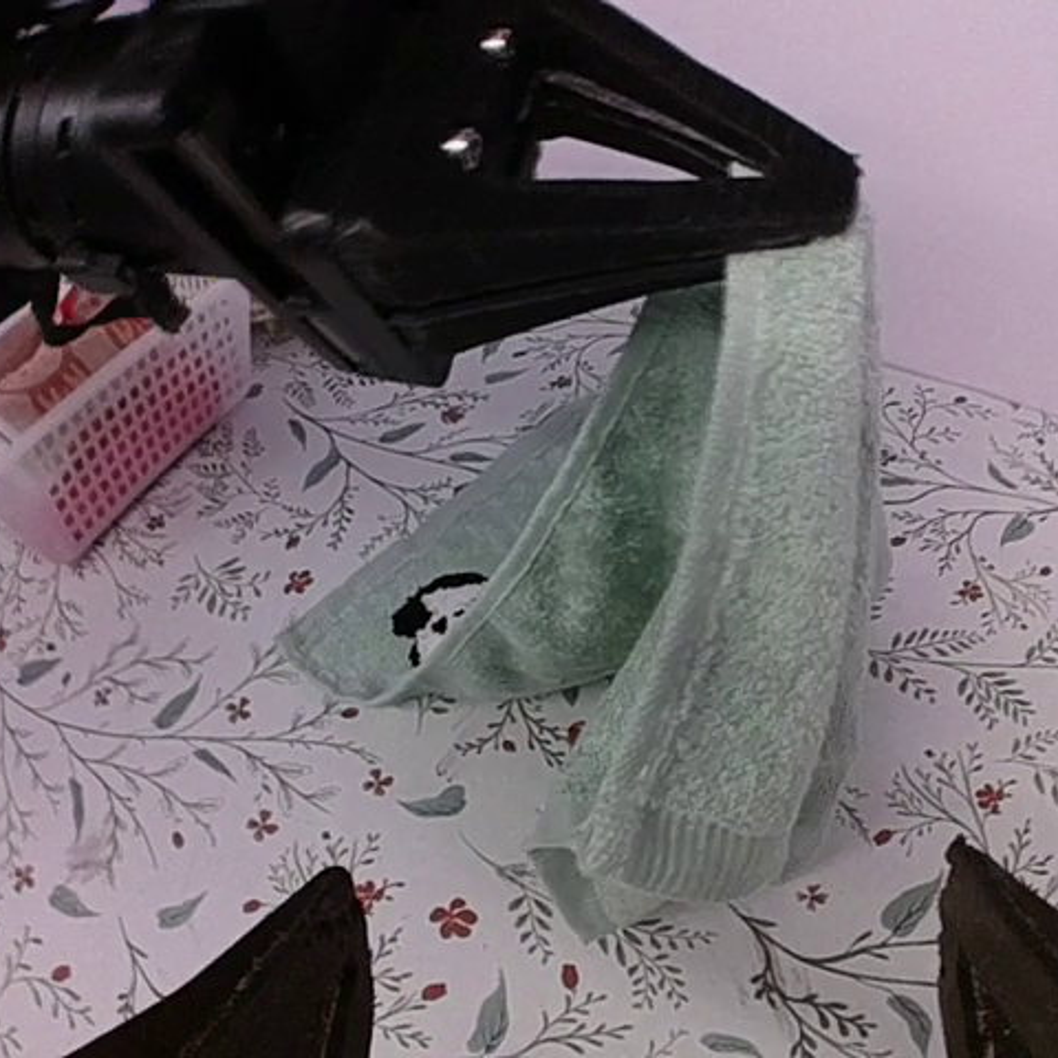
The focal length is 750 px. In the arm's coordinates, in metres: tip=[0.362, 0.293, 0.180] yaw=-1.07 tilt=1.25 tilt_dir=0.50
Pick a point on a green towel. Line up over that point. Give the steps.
Green towel: pixel (721, 534)
Where the gripper would land: (651, 1046)
Offset right in the image ≈ 0.012 m
Offset up in the image ≈ 0.053 m
Image right, in the arm's axes = (cos(yaw), sin(yaw)) = (cos(-1.07), sin(-1.07)) = (0.480, -0.877)
Image up, in the arm's axes = (-sin(yaw), cos(yaw)) = (0.877, 0.480)
Move = offset right · image right + offset up · image up = 0.012 · (0.480, -0.877) + 0.053 · (0.877, 0.480) = (0.052, 0.015) m
Goal = tip + move = (0.362, 0.293) + (0.052, 0.015) = (0.414, 0.308) m
Distance to move = √(0.052² + 0.015²) = 0.054 m
Lined up before the move (within 0.02 m)? 0.054 ≥ 0.02, so no
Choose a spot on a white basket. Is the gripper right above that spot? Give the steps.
White basket: pixel (91, 457)
Where the gripper would land: (651, 1046)
Offset right in the image ≈ -0.315 m
Offset up in the image ≈ 0.250 m
Image right, in the arm's axes = (cos(yaw), sin(yaw)) = (cos(-1.07), sin(-1.07)) = (0.480, -0.877)
Image up, in the arm's axes = (-sin(yaw), cos(yaw)) = (0.877, 0.480)
Move = offset right · image right + offset up · image up = -0.315 · (0.480, -0.877) + 0.250 · (0.877, 0.480) = (0.068, 0.396) m
Goal = tip + move = (0.362, 0.293) + (0.068, 0.396) = (0.430, 0.689) m
Distance to move = √(0.068² + 0.396²) = 0.402 m
Lined up (within 0.02 m)? 0.402 ≥ 0.02, so no
